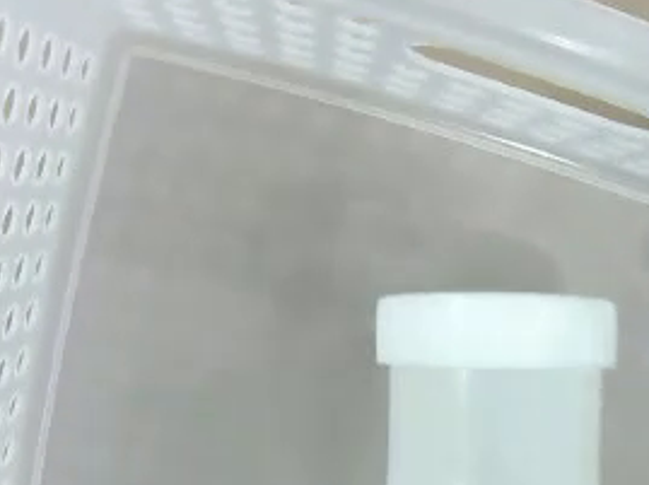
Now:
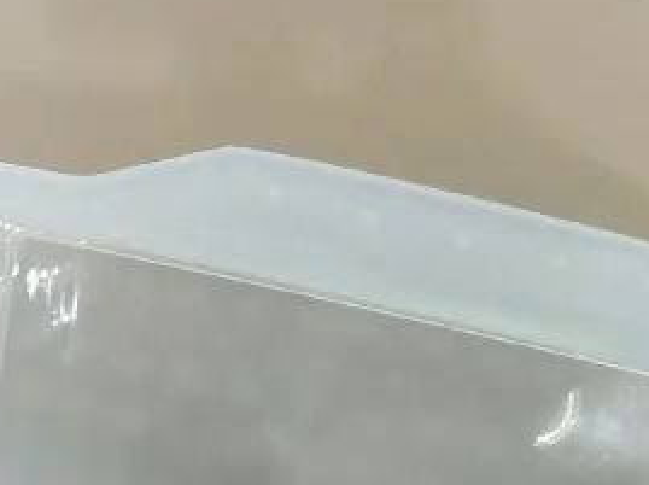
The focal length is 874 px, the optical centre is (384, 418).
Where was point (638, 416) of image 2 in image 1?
[619, 214]
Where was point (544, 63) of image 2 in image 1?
out of view
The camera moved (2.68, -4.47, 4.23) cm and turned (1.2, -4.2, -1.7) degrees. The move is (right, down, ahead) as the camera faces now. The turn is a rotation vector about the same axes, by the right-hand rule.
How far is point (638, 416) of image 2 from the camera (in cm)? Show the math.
Same point in image 1: (619, 214)
Lens distortion: too large to triangulate
Depth ≈ 16.6 cm
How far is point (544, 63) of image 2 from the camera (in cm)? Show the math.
Same point in image 1: out of view, so can't triangulate
Depth ≈ 15.2 cm
